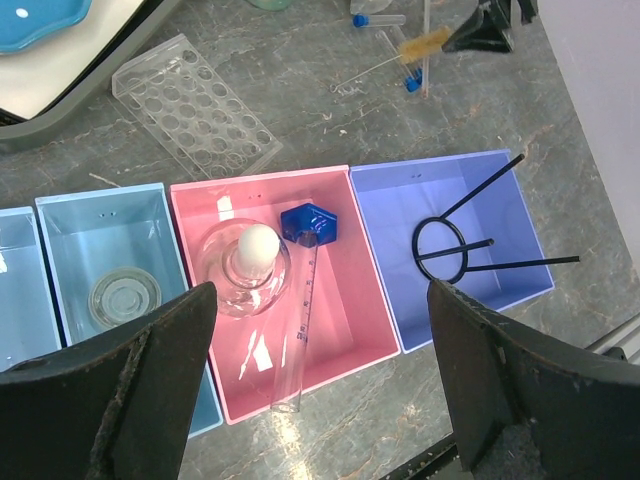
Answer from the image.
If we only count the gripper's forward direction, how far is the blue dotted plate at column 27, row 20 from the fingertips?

I'd say 8.5 inches.

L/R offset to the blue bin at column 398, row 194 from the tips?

It's 3.4 inches to the right.

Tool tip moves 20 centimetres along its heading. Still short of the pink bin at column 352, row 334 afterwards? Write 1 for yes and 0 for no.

0

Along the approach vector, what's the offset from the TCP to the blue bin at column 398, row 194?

The blue bin at column 398, row 194: 9.9 inches.

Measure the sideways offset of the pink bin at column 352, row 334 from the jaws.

Maybe 1.1 inches to the right.

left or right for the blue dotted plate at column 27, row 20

Left, judging by the image.

